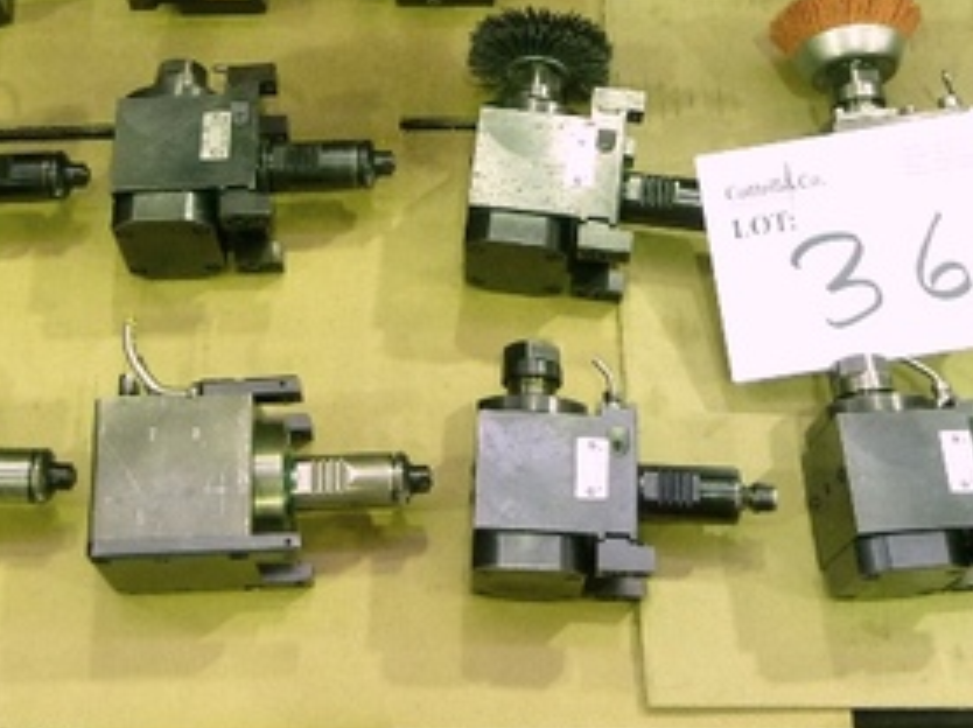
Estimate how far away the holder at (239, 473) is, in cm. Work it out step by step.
Opposite edges: (90, 473), (433, 473)
Physical span ~ 19.6 cm
Span in pixels = 433 - 90 = 343 px
Focal length ~ 1620 px
Depth = focal length * physical span / span in pixels = 1620 * 19.6 / 343 = 92.6 cm
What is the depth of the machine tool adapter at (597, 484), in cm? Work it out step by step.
Opposite edges: (472, 492), (776, 492)
Physical span ~ 16.2 cm
Span in pixels = 776 - 472 = 304 px
Depth = focal length * physical span / span in pixels = 1620 * 16.2 / 304 = 86.3 cm
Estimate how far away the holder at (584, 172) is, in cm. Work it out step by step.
Opposite edges: (580, 15), (580, 298)
Physical span ~ 16.6 cm
Span in pixels = 298 - 15 = 283 px
Depth = focal length * physical span / span in pixels = 1620 * 16.6 / 283 = 95.0 cm
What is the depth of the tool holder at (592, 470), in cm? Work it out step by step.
Opposite edges: (472, 492), (776, 492)
Physical span ~ 16.2 cm
Span in pixels = 776 - 472 = 304 px
Depth = focal length * physical span / span in pixels = 1620 * 16.2 / 304 = 86.3 cm
